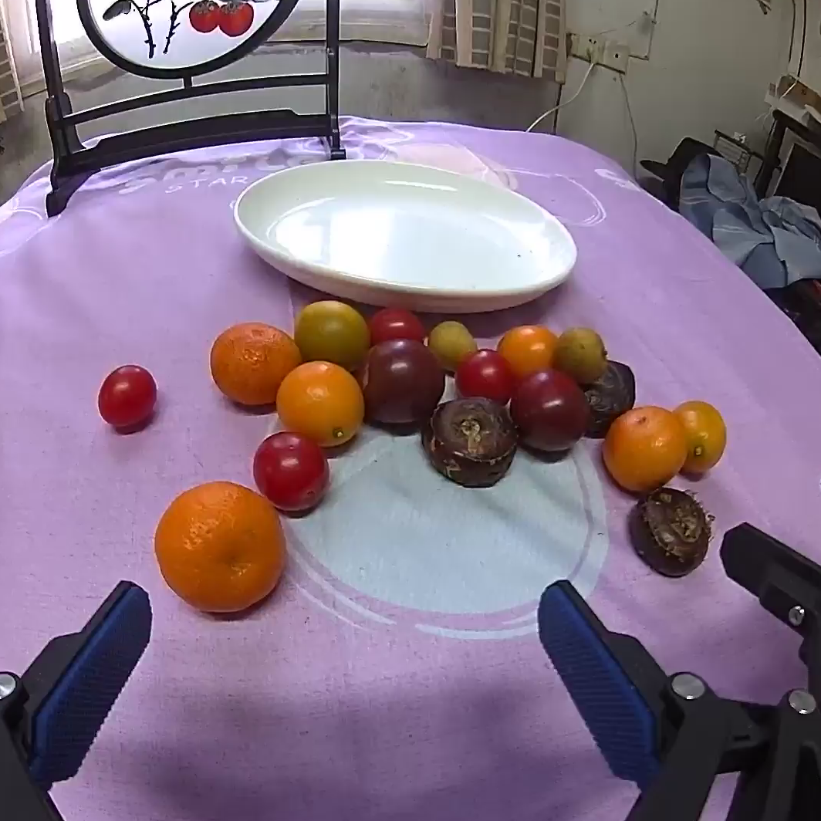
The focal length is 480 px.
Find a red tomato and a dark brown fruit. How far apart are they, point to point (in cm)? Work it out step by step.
Red tomato: pixel (288, 467), depth ≈ 17.7 cm
Dark brown fruit: pixel (467, 436), depth ≈ 19.5 cm
Difference in the image plane ≈ 7.4 cm
Depth difference = 19.5 − 17.7 = 1.8 cm
Distance = √(difference in the image plane² + depth difference²) = √(7.4² + 1.8²) = 7.6 cm
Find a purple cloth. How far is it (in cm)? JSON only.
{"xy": [360, 763], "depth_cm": 13.1}
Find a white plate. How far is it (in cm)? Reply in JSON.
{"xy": [365, 230], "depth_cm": 34.3}
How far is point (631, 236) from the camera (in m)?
0.377
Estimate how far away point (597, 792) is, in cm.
11.6
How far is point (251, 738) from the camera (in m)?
0.135
